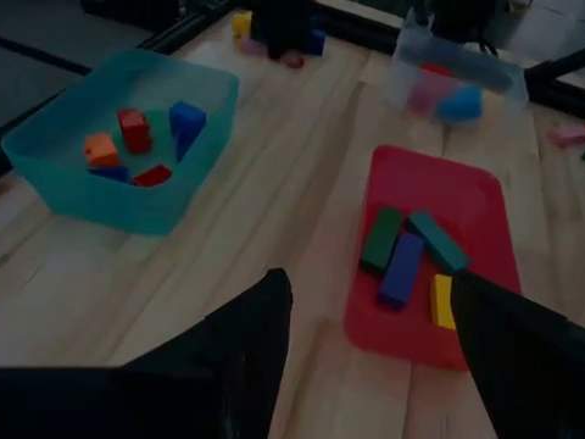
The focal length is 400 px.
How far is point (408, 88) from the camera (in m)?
0.529
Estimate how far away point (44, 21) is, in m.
2.084
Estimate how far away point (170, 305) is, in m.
0.300
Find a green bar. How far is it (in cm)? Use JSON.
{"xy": [380, 239], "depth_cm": 36.4}
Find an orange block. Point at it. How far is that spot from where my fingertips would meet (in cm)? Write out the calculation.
Where the fingertips would meet: at (378, 292), depth ≈ 11.0 cm
Orange block: at (101, 154), depth ≈ 34.3 cm
Forward = object depth − fingertip depth = 34.3 − 11.0 = 23.3 cm
Right of the fingertips ≈ -22.0 cm
Down from the fingertips ≈ -7.9 cm
Total distance = √(forward² + right² + down²) = √(23.3² + (-22.0)² + (-7.9)²) = 33.0 cm
